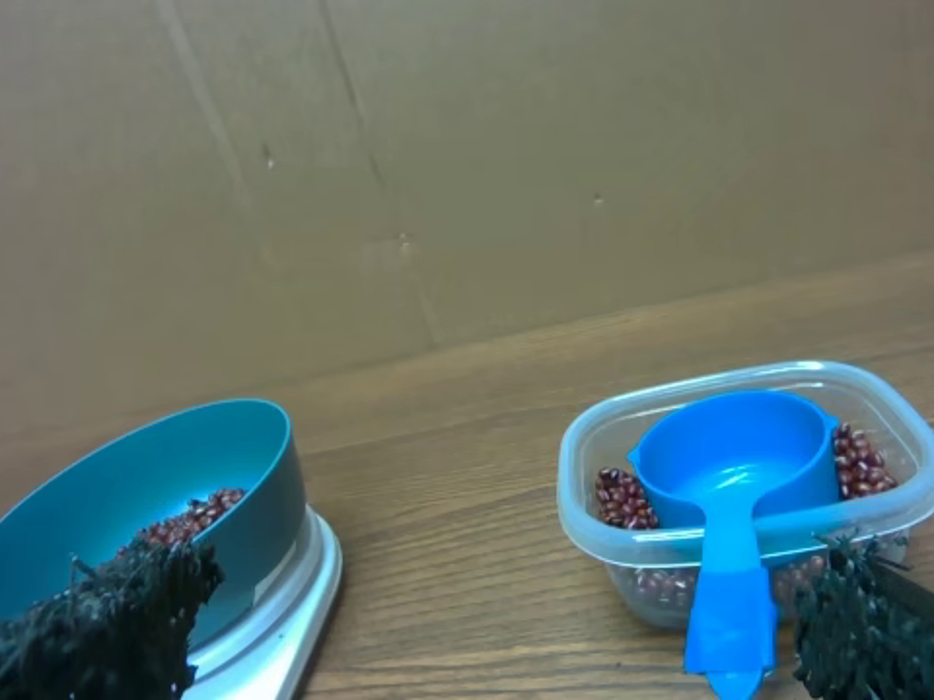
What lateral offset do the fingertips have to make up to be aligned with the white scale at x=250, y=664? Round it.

Should be 13 cm left.

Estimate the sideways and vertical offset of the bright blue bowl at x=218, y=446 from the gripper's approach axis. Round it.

It's 19 cm left and 16 cm down in the gripper's frame.

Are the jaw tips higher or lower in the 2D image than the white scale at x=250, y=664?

In the 2D image, the jaw tips appear higher than the white scale at x=250, y=664.

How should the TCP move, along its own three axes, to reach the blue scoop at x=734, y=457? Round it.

The hand-frame displacement from the fingertips to the blue scoop at x=734, y=457 is 11 cm right, 12 cm down and 20 cm forward.

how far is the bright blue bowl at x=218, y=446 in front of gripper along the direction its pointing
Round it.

Around 27 cm forward.

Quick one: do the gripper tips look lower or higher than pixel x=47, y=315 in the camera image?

The gripper tips are lower in the camera image.

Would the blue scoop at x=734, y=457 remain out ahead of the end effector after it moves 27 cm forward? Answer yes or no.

no

